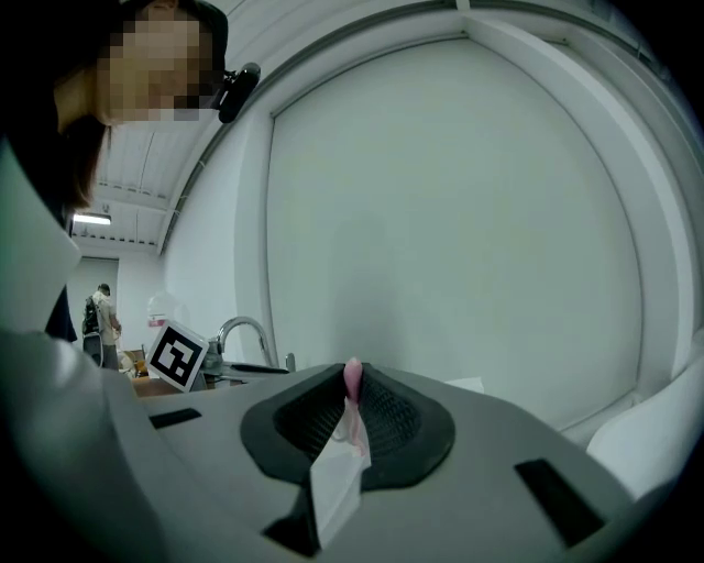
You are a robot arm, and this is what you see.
Along the viewing direction, how far away is the spot at pixel 270,180? Measure in centimetres. 80.0 cm.
depth from camera for the spot at pixel 448,364
Measure in centimetres. 39.4 cm.
Taking the spot at pixel 223,330 as the closer one, how much farther is the spot at pixel 293,302? Measure in centimetres. 33.0 cm.
What depth does the camera see the spot at pixel 281,221 at? Measure in centimetres. 71.6 cm.
